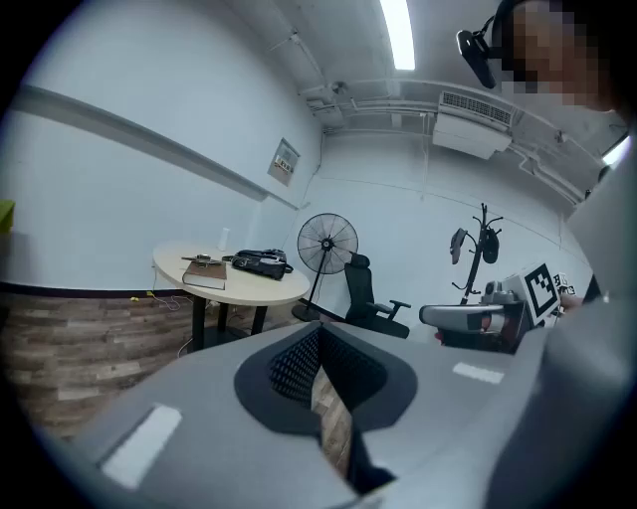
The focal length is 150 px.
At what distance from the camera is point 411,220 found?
1782 millimetres

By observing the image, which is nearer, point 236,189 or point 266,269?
point 266,269

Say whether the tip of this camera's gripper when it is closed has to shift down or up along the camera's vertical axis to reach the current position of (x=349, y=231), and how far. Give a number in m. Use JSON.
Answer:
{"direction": "up", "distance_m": 0.295}

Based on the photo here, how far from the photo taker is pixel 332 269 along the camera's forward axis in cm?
186.7

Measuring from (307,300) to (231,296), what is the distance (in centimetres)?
190.7

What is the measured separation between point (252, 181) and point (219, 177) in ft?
1.19

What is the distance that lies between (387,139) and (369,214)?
4.313ft

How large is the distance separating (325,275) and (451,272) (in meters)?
1.71

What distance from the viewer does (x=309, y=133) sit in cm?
200.1

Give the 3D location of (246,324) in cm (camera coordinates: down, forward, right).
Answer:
(76.0, 136.7, -75.9)

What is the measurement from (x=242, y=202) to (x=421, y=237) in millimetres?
2286

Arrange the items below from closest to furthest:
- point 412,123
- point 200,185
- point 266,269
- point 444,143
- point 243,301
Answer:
point 243,301 → point 266,269 → point 200,185 → point 444,143 → point 412,123

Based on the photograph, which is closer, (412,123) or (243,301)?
(243,301)

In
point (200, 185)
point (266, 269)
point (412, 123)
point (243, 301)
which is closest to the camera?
point (243, 301)

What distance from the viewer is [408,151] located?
71.38 inches

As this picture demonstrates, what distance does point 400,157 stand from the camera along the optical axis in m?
1.87

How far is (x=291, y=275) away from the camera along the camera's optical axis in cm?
101.9

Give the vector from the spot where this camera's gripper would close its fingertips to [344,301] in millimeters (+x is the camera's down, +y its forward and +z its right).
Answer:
(672, 1955, 347)

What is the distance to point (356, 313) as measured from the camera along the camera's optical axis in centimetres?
138.7

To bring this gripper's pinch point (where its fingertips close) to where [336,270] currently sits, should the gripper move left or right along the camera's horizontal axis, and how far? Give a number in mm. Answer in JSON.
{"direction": "right", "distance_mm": 202}

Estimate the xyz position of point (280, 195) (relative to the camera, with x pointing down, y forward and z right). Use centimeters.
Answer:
(-77.7, 197.7, -55.3)

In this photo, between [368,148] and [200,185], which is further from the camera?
[368,148]

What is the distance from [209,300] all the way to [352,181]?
241.9 cm

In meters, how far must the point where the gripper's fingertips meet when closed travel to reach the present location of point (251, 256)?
0.76

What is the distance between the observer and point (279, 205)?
208.3cm

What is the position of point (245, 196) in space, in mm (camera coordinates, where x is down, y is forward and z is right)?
(-669, 1661, -909)

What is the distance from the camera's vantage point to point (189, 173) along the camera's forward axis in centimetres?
102.6
